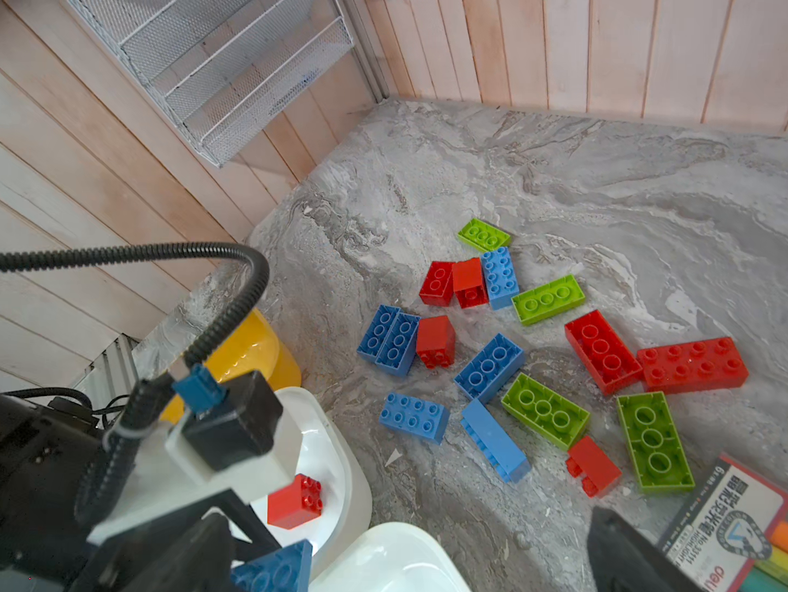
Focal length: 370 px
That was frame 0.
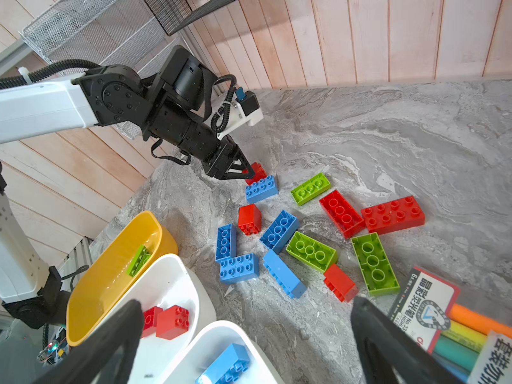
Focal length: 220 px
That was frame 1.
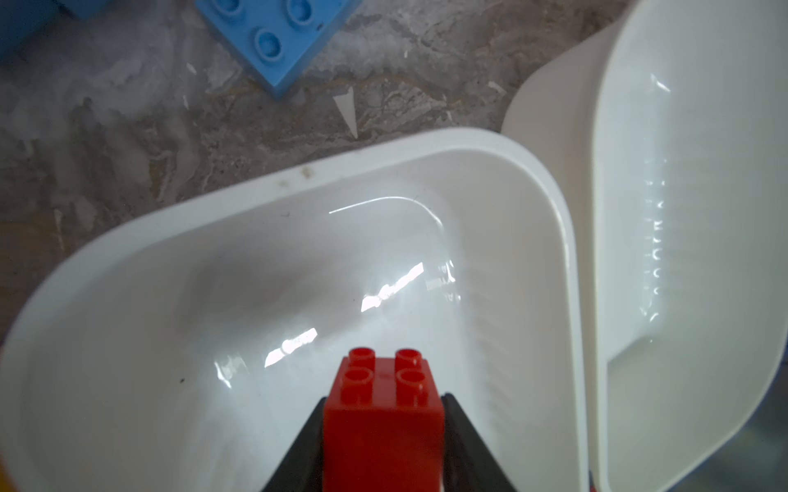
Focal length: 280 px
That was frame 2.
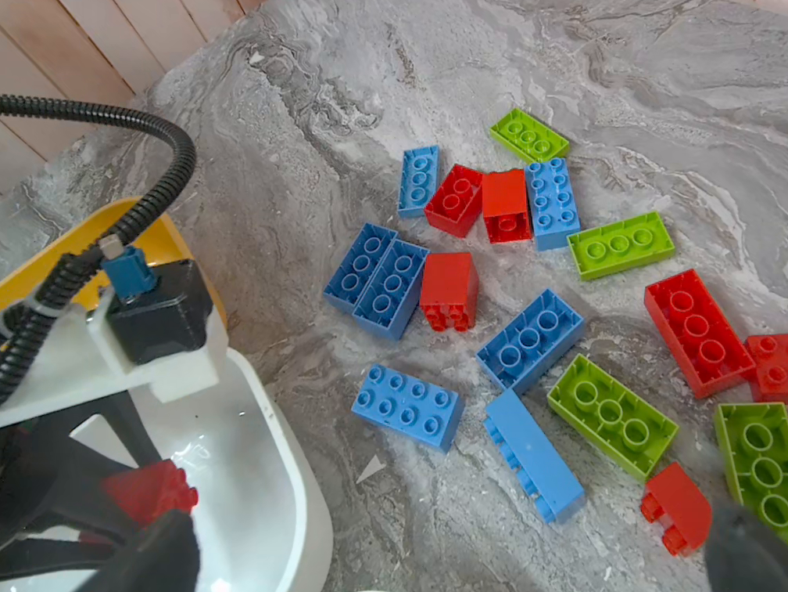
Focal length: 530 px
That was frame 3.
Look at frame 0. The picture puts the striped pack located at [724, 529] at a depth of twenty-three centimetres.
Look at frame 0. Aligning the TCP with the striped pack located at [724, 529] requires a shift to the right.
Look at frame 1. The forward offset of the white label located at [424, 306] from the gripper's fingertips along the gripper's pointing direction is eight centimetres.
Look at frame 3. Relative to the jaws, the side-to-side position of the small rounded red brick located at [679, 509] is eleven centimetres right.
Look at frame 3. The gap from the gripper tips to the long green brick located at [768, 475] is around twenty-five centimetres.
